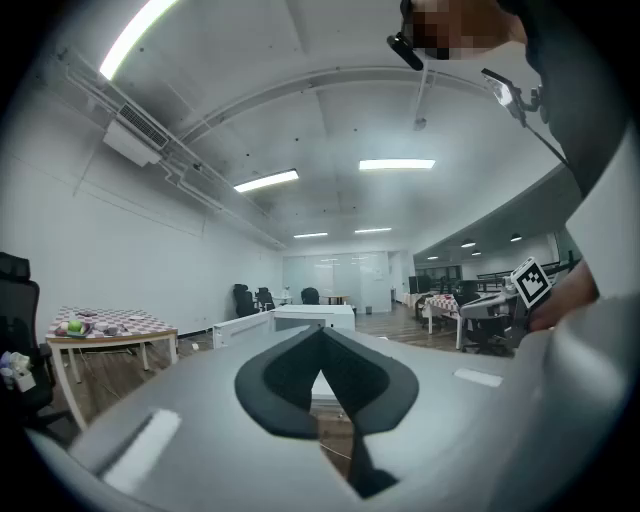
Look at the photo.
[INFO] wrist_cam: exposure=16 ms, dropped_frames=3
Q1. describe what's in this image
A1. A fisheye view past a dark gripper into a large white-walled room with office chairs, tables with checkered covers and lit ceiling lights, with a person partly visible on the right.

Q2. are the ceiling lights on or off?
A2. Switched on

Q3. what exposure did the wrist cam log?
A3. The logged exposure was 16 ms.

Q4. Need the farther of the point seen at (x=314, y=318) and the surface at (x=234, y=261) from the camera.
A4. surface at (x=234, y=261)

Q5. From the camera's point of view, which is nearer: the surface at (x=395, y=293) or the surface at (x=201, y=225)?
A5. surface at (x=201, y=225)

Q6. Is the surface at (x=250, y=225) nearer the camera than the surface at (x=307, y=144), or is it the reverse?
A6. surface at (x=307, y=144)

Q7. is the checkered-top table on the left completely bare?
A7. No, there are items on it

